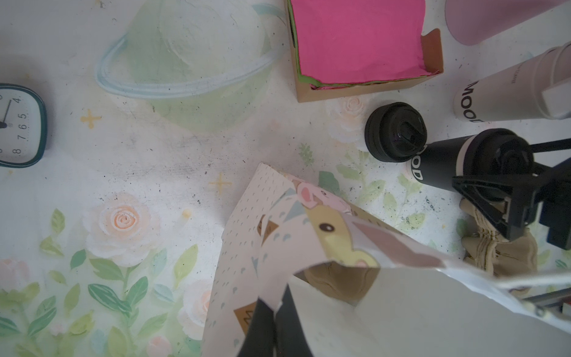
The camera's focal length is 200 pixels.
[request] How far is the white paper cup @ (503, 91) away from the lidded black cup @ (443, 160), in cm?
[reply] Looks like 13.0 cm.
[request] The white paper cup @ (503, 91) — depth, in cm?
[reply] Somewhere near 31.1 cm.
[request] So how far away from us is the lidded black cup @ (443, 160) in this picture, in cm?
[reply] Close to 30.6 cm.
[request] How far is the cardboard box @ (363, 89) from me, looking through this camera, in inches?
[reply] Close to 12.2 in.
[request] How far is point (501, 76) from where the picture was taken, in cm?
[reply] Estimated at 31.5 cm.
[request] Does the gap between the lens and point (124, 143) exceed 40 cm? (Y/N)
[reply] N
